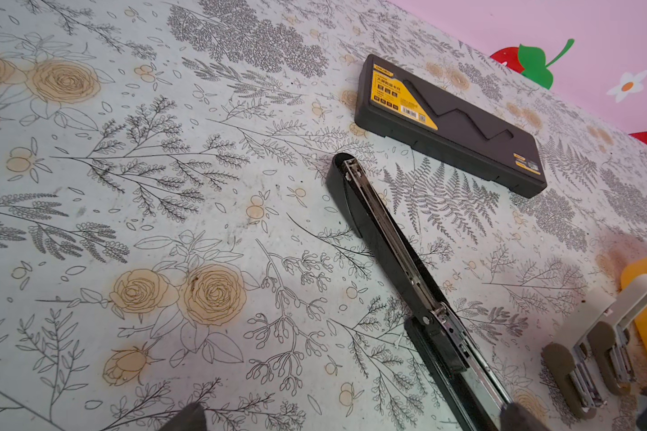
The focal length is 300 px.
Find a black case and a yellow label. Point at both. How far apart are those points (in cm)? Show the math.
Black case: pixel (474, 140), depth ≈ 34.9 cm
Yellow label: pixel (390, 93), depth ≈ 31.9 cm
Difference in the image plane ≈ 10.7 cm
Depth difference = 34.9 − 31.9 = 3.0 cm
Distance = √(difference in the image plane² + depth difference²) = √(10.7² + 3.0²) = 11.1 cm
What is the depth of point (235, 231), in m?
0.22
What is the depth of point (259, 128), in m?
0.27
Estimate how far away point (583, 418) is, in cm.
26.5
